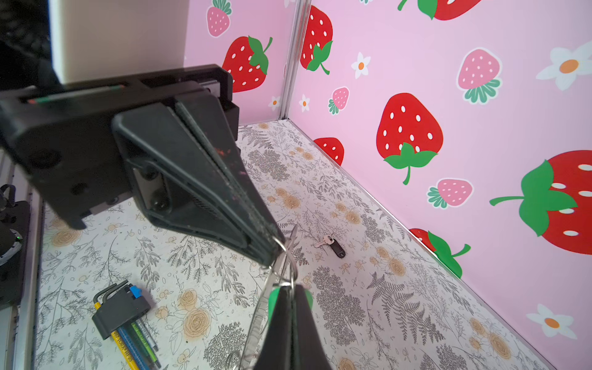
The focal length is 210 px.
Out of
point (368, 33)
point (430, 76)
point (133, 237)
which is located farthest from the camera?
point (368, 33)

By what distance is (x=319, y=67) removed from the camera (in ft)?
2.38

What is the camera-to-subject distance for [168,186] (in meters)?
0.10

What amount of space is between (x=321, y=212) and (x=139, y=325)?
41.3 centimetres

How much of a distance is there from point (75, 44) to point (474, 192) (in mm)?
630

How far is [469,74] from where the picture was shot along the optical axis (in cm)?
42.6

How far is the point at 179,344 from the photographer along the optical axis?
1.021 feet

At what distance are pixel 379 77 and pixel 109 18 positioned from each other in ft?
2.02

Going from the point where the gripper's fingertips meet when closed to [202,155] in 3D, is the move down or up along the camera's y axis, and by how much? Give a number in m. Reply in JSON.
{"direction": "up", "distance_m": 0.060}

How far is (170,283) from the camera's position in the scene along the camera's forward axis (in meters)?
0.36

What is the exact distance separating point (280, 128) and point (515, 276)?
0.75 m

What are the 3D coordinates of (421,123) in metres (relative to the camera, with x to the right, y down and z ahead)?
(0.323, -0.132, 0.517)

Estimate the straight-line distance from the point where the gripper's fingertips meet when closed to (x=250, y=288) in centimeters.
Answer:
33.3

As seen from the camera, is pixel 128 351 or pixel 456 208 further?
pixel 456 208

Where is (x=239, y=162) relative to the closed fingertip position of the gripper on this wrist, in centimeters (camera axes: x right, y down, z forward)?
(-2.4, -5.8, 0.2)

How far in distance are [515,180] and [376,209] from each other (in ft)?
0.95

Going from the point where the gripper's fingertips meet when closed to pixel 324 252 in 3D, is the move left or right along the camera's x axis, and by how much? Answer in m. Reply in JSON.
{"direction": "right", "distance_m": 0.073}

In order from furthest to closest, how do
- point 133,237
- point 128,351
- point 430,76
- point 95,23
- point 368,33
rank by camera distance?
1. point 368,33
2. point 430,76
3. point 133,237
4. point 128,351
5. point 95,23

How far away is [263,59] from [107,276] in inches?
28.03

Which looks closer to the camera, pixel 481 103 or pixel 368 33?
pixel 481 103

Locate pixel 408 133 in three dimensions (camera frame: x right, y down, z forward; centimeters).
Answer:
(30.6, -11.4, 54.7)

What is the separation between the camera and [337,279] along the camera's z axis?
43.5cm

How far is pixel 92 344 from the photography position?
0.29 meters

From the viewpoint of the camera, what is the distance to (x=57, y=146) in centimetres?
7.3

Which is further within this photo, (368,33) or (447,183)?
(368,33)

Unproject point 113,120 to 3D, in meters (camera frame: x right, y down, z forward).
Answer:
(-0.069, -0.022, 0.079)

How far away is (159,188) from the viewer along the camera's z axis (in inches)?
4.19
